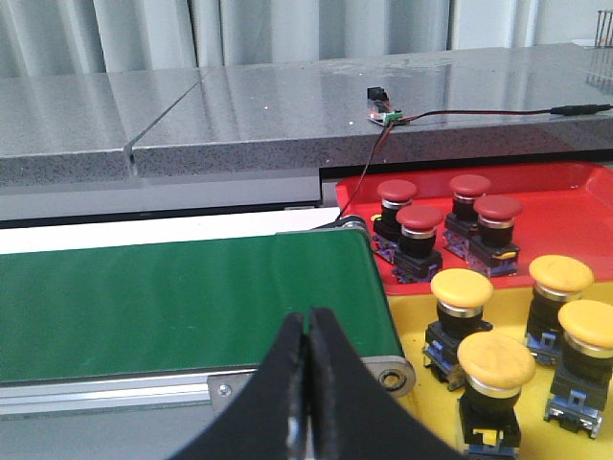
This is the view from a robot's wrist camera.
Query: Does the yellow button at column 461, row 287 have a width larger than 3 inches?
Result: No
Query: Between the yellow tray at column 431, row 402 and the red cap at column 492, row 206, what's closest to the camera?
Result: The yellow tray
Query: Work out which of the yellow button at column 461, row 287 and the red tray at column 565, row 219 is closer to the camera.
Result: The yellow button
